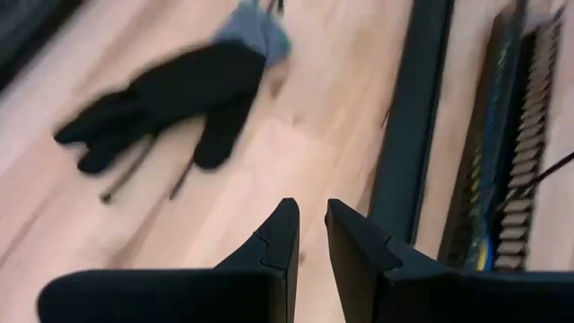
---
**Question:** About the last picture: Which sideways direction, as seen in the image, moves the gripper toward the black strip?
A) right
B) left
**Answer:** A

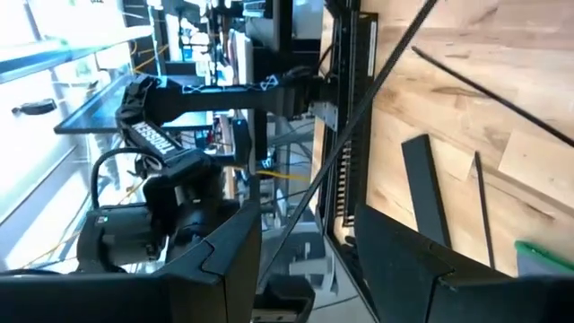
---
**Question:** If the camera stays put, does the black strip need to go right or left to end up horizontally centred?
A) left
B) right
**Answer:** A

